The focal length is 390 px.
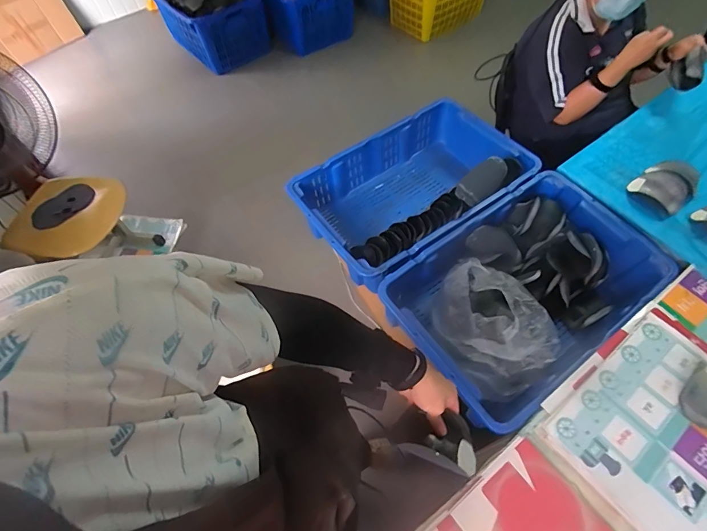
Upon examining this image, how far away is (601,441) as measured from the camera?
0.77 meters

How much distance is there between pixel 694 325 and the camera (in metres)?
0.91

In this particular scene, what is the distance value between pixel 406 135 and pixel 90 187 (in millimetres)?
1171

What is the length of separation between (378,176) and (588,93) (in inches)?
29.92

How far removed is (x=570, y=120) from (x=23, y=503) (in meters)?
1.64

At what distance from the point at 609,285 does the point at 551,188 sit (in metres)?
0.32

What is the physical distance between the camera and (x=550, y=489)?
734mm

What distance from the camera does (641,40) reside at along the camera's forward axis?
116.8 cm

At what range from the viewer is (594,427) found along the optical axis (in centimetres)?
77.8

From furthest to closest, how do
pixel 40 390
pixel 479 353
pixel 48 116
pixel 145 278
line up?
pixel 48 116
pixel 479 353
pixel 145 278
pixel 40 390

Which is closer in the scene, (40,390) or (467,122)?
(40,390)

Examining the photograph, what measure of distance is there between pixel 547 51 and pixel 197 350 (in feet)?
5.05

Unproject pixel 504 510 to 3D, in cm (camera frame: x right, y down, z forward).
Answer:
(27.9, 45.0, 71.2)

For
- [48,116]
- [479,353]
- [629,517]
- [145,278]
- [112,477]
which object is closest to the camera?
[112,477]

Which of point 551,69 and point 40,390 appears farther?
point 551,69

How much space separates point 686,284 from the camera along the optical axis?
0.96m

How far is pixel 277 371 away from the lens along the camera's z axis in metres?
0.65

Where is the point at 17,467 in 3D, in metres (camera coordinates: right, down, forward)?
(-0.146, 0.088, 0.168)

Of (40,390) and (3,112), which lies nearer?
(40,390)

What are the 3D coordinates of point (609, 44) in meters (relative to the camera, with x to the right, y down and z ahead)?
(0.900, -0.776, 1.359)

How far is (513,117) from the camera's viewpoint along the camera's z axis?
157.3 cm

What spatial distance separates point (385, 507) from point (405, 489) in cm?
8.6

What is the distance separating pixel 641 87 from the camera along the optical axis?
1.49m
